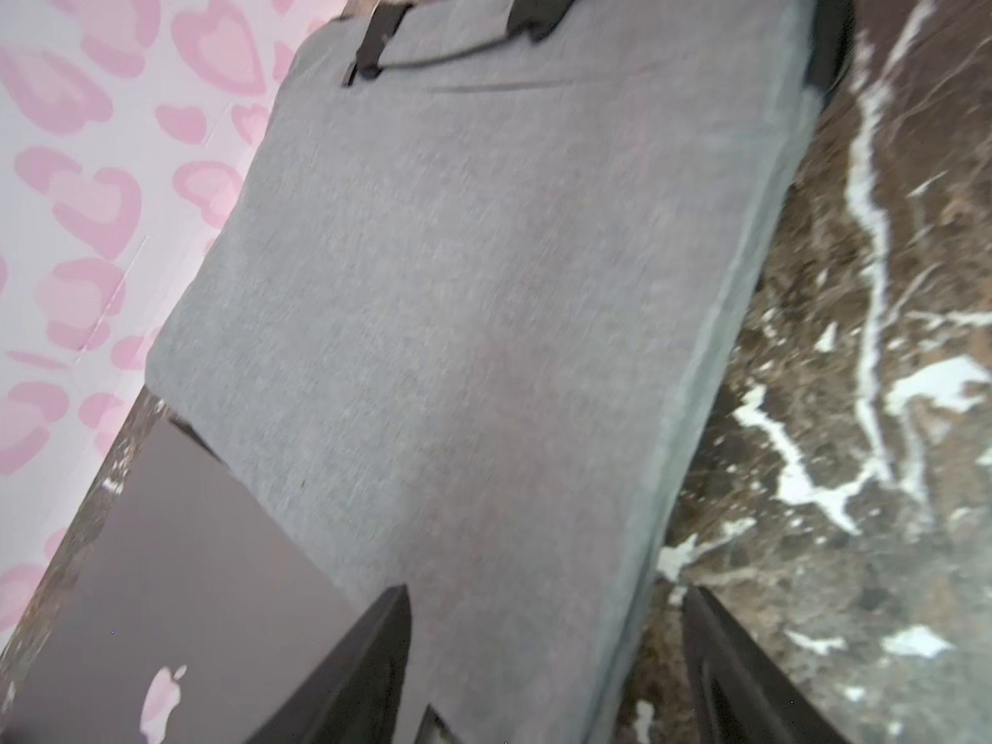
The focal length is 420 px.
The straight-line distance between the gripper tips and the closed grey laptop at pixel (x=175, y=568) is 27.6 centimetres.
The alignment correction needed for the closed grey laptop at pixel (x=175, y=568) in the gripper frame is 22.1 centimetres left and 12.4 centimetres down.
